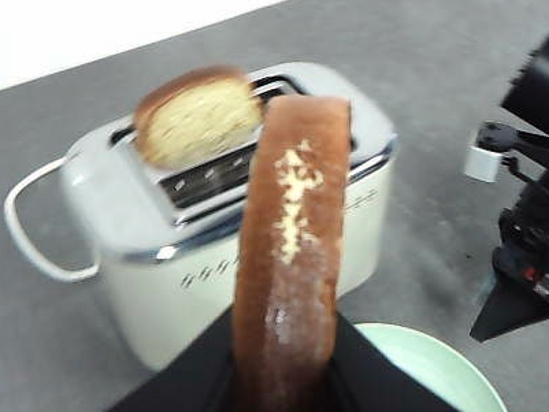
Operator: Can you tell how much farther the camera is from the cream toaster at (167, 292) than from the bread at (293, 227)? Measure in cm.
Robot: 34.6 cm
Operator: So how far is the bread at (293, 227) from the cream toaster at (167, 292)? Measure in cm.
Robot: 35.9 cm
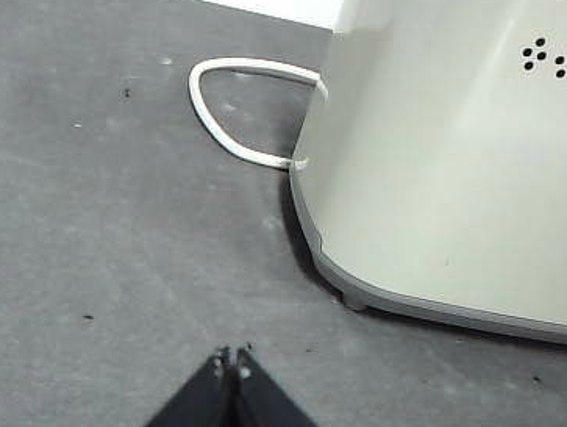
Operator: So how far is point (358, 85) from the toaster at (502, 183)? Measure in cm.
Robot: 7.8 cm
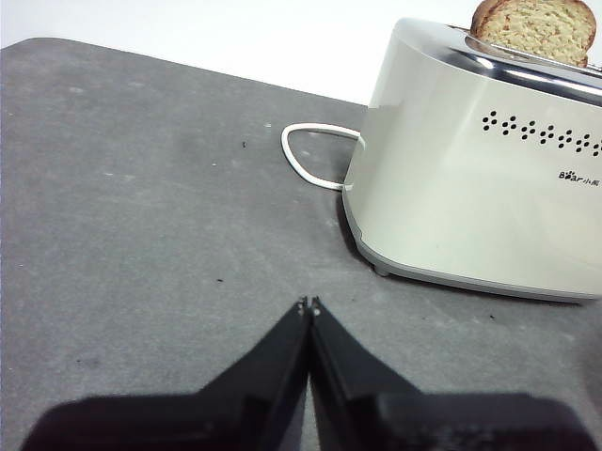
Operator: So how far is the slice at (536, 29) from point (583, 389)? Measure in cm.
Robot: 27.6 cm
